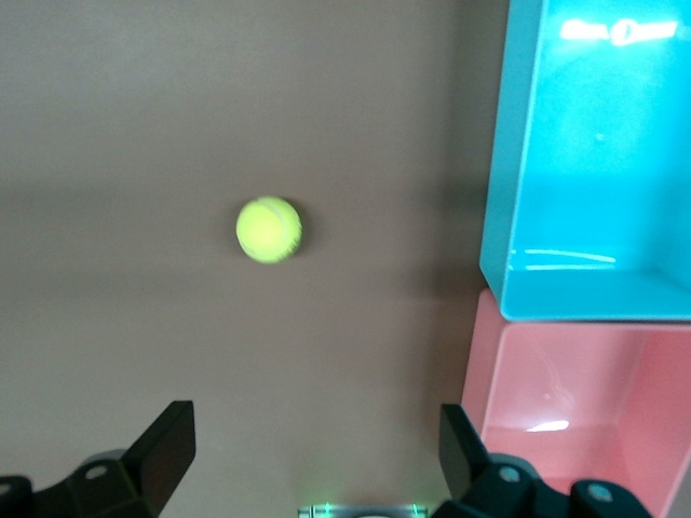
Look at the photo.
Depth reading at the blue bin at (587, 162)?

about 44.1 cm

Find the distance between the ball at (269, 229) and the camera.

about 41.4 cm

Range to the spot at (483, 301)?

about 48.0 cm

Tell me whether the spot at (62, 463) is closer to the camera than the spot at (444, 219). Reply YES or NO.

NO

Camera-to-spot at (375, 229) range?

about 46.5 cm

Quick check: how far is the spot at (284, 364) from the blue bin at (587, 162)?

about 41.9 cm

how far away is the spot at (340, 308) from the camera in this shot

about 49.9 cm

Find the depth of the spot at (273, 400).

about 54.7 cm

